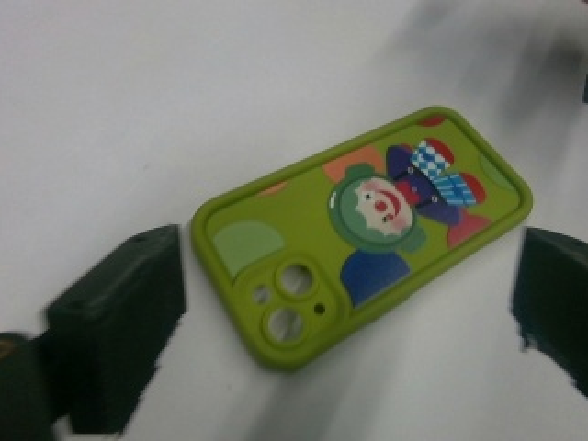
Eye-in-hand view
The range from the camera to the surface at x=201, y=100 is twenty-one centimetres.
The range from the camera to the surface at x=125, y=155 is nineteen centimetres.
The range from the camera to the surface at x=418, y=353 is fifteen centimetres.
The range from the camera to the surface at x=146, y=151 is nineteen centimetres.
The range from the camera to the surface at x=287, y=421 is fourteen centimetres.
The range from the camera to the surface at x=467, y=247 is seventeen centimetres.
